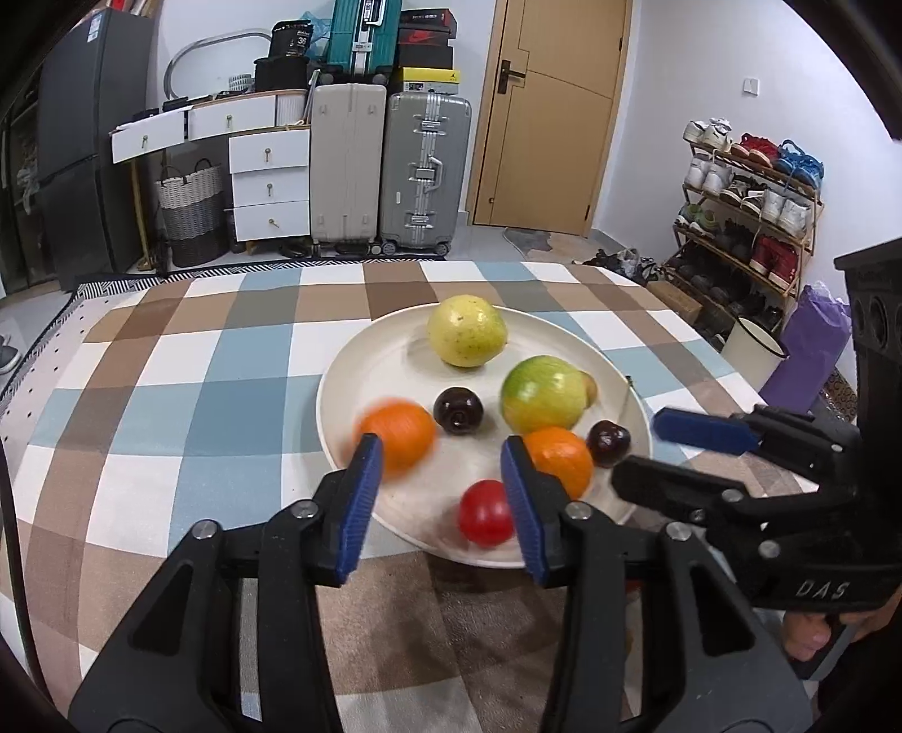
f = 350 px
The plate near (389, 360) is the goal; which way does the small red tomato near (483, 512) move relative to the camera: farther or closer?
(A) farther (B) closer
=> (A) farther
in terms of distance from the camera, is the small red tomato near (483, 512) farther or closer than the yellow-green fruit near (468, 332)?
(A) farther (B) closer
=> (B) closer
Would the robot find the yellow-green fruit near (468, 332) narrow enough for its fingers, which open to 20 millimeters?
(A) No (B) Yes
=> (A) No
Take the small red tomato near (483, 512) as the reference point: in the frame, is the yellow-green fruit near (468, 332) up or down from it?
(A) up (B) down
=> (A) up
